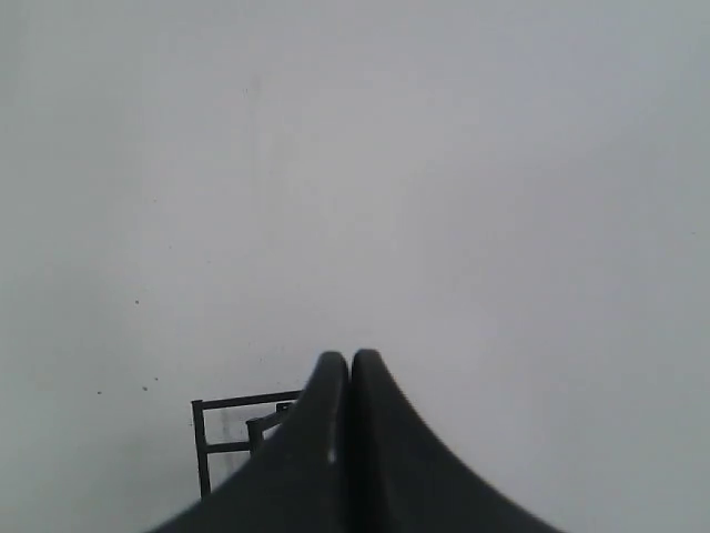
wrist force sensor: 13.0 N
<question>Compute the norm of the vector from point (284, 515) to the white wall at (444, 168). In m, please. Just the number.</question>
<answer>0.696</answer>
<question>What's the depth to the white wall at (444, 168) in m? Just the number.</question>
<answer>0.732</answer>
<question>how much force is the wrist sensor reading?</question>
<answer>13.0 N</answer>
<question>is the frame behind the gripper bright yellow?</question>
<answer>no, it's black</answer>
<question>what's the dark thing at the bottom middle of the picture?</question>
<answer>the gripper's fingers</answer>
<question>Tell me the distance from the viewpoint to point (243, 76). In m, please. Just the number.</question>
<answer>0.804</answer>
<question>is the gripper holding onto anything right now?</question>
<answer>no, it doesn't look like it's holding anything.</answer>
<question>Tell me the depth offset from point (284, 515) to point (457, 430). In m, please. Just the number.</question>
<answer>0.637</answer>
